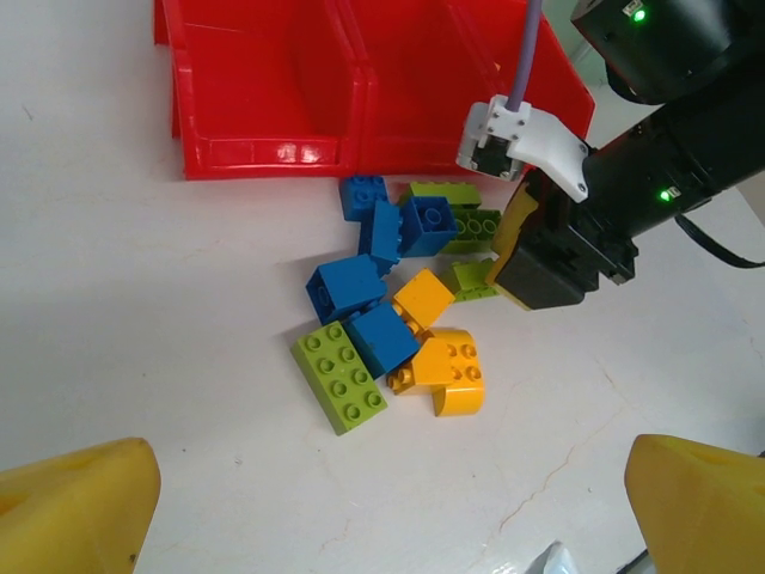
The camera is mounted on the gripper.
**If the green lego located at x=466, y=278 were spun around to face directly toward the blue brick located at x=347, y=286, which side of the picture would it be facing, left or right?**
Left.

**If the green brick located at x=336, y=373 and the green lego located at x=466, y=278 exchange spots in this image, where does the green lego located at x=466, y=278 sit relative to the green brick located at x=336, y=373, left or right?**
Left.

